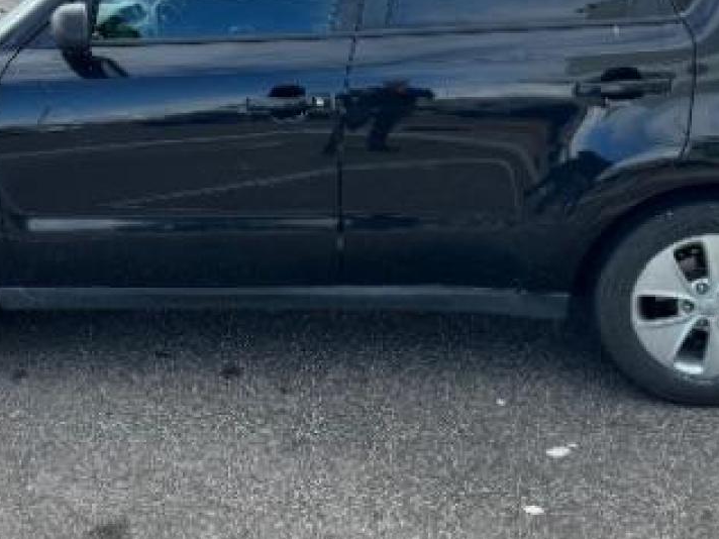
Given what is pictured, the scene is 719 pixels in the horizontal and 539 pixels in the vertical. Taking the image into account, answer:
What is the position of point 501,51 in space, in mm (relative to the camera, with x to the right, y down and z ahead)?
(452, -694, 3211)

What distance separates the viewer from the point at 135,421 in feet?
11.1

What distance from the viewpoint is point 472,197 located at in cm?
333

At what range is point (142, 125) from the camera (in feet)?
10.7

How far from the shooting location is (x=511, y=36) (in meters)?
3.22

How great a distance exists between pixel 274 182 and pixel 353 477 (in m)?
0.97

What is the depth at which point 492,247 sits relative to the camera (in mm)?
3384

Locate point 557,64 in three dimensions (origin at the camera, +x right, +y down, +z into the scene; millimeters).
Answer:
(627, -651, 3199)

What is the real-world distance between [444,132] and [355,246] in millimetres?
485

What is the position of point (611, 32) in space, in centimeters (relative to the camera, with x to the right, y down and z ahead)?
(80, -75, 321)

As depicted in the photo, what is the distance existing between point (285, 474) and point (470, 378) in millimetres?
874

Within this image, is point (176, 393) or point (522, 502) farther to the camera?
point (176, 393)

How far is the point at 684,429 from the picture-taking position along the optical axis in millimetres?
3373

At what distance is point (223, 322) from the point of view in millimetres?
4097

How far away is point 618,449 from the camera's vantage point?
3242mm

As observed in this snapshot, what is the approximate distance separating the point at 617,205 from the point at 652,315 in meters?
0.41

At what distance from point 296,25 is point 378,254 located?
2.65 ft

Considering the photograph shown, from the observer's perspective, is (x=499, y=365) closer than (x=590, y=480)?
No

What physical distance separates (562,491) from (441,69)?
4.34 feet

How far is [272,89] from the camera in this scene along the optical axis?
321cm
